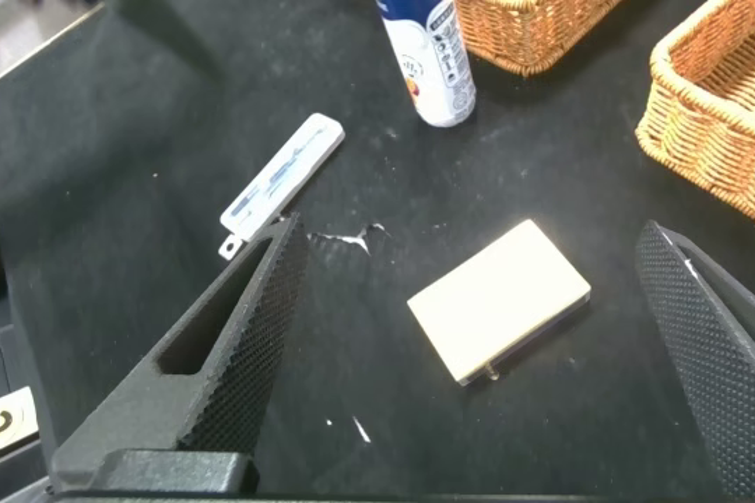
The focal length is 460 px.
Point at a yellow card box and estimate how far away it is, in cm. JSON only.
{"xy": [504, 295], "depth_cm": 27.9}
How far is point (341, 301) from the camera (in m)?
0.326
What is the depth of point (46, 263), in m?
0.422
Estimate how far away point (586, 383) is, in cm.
26.1
